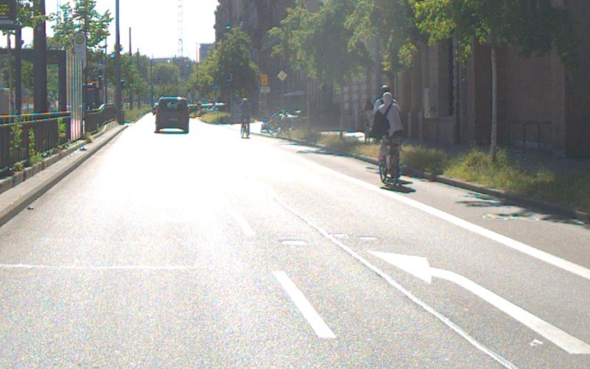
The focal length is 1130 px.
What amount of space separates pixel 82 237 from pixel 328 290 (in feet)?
13.8

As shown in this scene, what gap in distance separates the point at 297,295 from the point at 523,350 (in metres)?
2.27

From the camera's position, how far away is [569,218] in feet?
54.4

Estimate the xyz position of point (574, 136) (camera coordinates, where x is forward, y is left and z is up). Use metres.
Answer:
(29.21, -6.92, 1.16)

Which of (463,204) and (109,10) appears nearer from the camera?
(463,204)

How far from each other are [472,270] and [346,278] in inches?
57.3

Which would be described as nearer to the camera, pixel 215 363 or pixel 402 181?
pixel 215 363

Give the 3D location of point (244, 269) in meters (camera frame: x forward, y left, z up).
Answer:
(10.89, 0.48, -0.77)

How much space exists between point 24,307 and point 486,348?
11.0ft

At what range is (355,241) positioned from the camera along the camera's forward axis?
13.2 metres

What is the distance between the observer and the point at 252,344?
7419 millimetres

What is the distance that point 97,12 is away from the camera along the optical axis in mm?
45278

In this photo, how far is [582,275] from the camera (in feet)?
36.3

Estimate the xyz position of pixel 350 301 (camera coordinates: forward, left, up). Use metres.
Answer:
(9.15, -0.43, -0.88)

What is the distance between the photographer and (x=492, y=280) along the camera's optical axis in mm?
10622

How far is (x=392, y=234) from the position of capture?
14.0m

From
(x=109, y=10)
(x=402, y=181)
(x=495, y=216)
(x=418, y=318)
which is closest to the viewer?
(x=418, y=318)

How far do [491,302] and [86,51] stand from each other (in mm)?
34409

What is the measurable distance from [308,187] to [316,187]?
142 millimetres

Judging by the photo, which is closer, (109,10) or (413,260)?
(413,260)

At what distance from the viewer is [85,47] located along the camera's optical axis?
4197 cm

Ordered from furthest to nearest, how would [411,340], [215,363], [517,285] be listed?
[517,285] → [411,340] → [215,363]

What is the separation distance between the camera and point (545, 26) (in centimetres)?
2432
